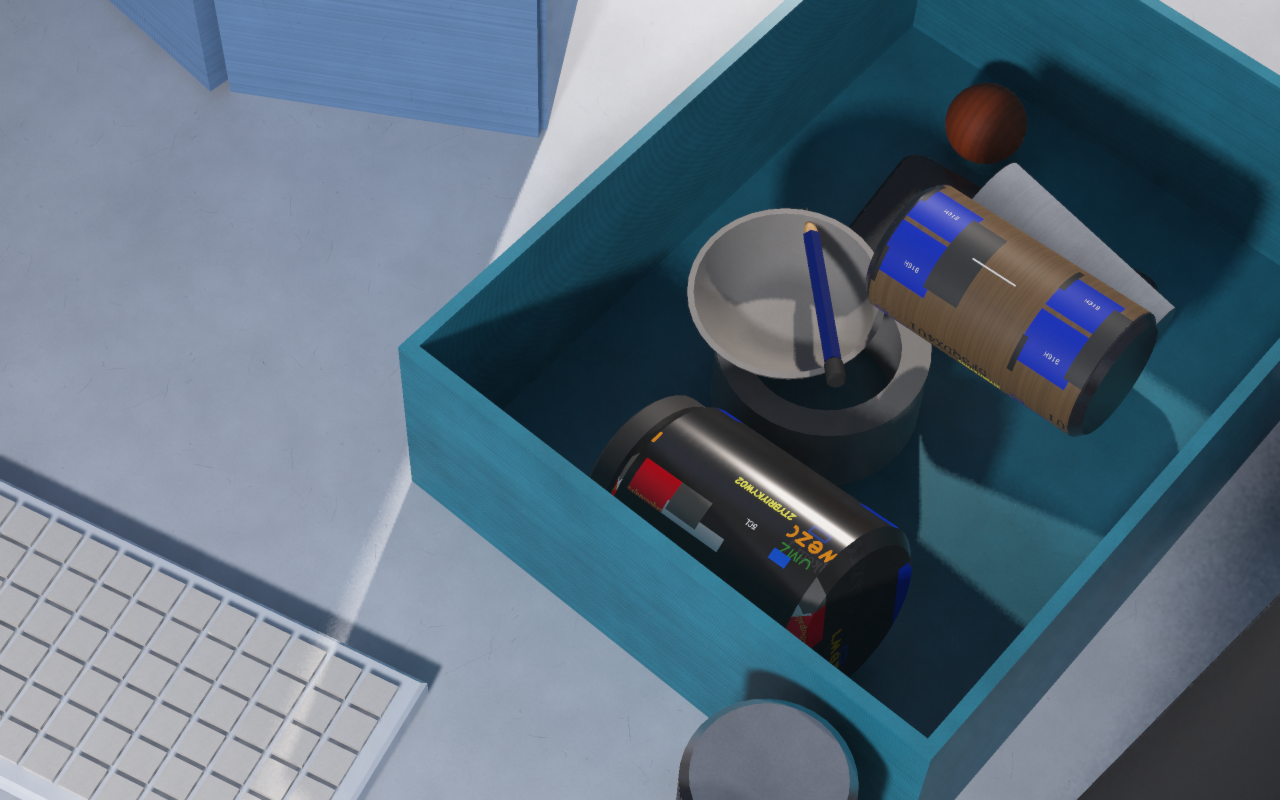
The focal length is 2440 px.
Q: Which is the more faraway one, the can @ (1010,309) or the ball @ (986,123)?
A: The ball
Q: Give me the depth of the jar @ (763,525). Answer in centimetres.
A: ~106.8 cm
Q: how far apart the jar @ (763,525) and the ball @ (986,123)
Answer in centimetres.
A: ~31.0 cm
